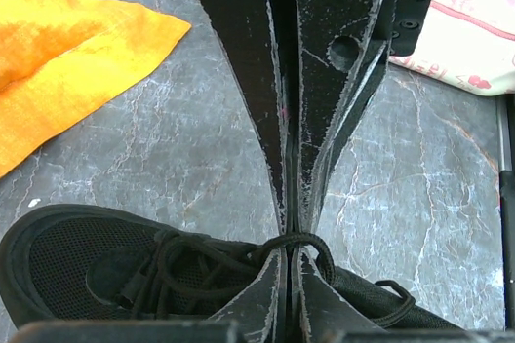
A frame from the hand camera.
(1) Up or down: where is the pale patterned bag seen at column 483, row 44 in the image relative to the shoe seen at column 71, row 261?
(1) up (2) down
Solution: 1
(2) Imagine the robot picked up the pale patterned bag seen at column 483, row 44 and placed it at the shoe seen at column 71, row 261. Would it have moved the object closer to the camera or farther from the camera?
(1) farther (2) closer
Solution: 2
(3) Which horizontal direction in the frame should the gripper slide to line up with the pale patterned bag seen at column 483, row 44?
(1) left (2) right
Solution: 2
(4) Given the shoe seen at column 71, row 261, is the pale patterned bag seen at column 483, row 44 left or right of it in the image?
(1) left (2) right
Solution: 2
